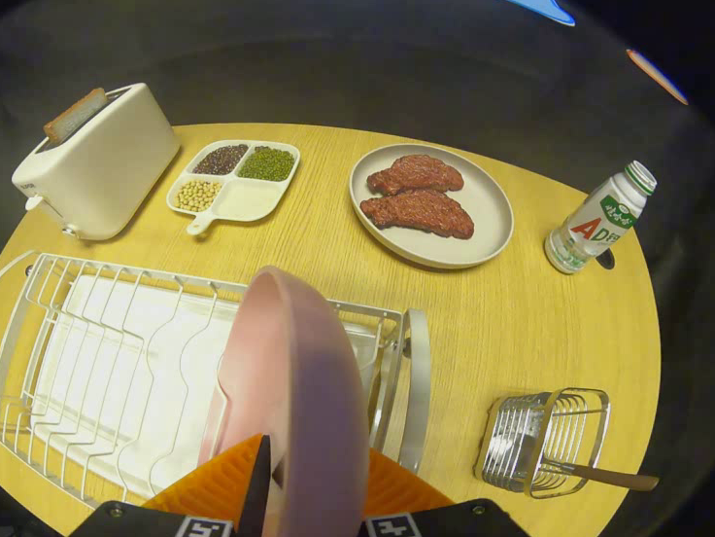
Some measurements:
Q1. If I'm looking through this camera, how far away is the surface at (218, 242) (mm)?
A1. ~329 mm

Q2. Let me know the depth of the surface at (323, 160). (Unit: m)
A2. ~0.410 m

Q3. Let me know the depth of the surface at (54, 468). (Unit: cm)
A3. ~15.7 cm

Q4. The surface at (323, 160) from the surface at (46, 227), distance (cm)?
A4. ~48.2 cm

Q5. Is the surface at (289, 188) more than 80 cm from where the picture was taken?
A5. no

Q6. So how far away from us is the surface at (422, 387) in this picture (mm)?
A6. ~151 mm

